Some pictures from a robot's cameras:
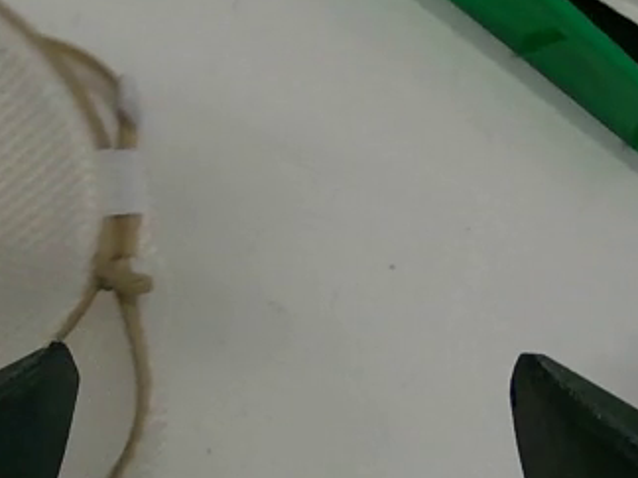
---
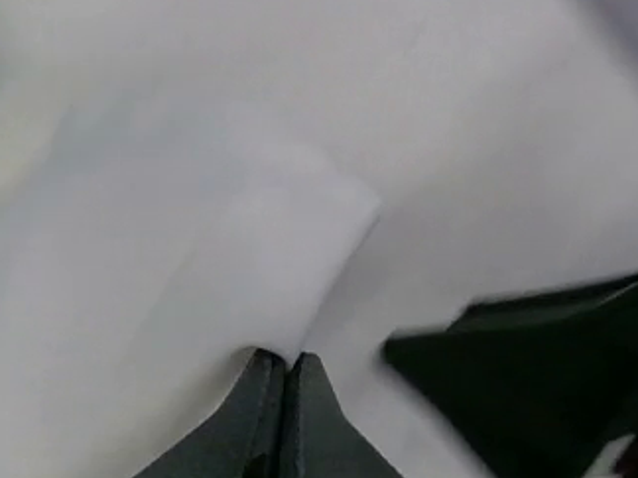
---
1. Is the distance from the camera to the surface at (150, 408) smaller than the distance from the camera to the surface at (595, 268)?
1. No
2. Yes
2. Yes
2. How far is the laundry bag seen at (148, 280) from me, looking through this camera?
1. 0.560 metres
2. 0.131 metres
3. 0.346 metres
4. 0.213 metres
3. 0.346 metres
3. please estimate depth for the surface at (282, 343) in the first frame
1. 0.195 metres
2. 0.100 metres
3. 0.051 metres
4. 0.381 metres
4. 0.381 metres
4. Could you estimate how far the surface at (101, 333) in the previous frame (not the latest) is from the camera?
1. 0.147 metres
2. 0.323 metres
2. 0.323 metres
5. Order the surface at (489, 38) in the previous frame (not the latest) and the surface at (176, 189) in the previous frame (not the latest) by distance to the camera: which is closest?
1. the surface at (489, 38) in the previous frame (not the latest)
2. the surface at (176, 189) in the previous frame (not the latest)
2. the surface at (176, 189) in the previous frame (not the latest)
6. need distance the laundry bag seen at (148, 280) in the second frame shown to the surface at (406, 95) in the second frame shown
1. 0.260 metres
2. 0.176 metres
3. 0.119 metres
2. 0.176 metres
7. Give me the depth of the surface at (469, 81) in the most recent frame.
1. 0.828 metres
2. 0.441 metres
2. 0.441 metres
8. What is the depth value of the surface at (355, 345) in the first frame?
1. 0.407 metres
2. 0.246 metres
1. 0.407 metres
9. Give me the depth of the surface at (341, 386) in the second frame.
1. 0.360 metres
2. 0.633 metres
1. 0.360 metres
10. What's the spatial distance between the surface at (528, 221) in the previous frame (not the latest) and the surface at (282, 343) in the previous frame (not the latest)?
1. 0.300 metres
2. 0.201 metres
2. 0.201 metres
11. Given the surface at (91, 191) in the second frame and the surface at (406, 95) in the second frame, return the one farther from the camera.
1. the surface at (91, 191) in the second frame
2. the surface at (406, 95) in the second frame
2. the surface at (406, 95) in the second frame
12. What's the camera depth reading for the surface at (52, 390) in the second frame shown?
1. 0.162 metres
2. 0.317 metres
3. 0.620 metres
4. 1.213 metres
2. 0.317 metres
